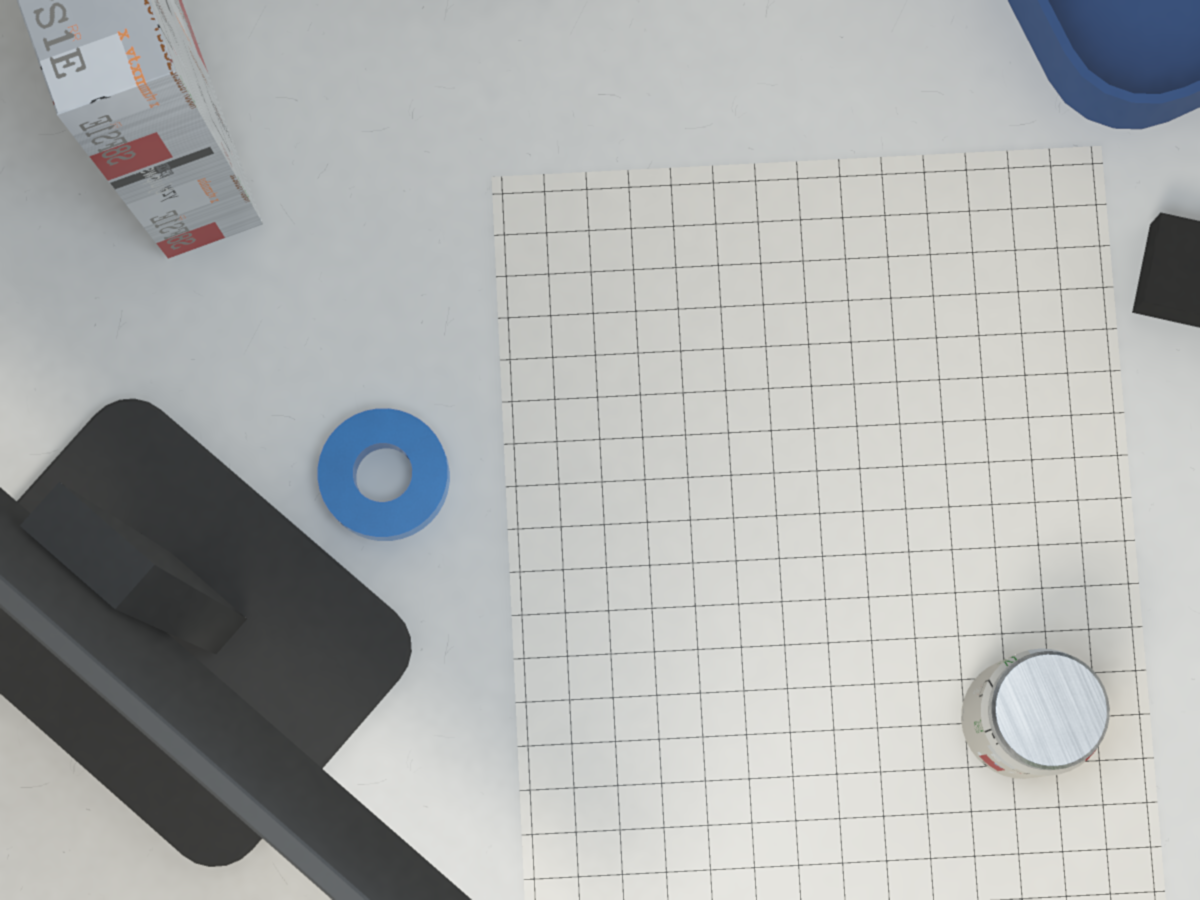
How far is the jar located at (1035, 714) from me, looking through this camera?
Approx. 1.21 meters.
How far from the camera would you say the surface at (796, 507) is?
Approx. 1.33 meters.
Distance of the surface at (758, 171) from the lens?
Approx. 1.35 meters.
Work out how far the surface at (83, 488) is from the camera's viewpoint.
Approx. 1.32 meters.
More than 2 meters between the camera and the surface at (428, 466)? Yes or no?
No.
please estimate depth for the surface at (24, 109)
Approx. 1.36 meters.
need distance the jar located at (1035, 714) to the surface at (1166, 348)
Approx. 0.24 meters.
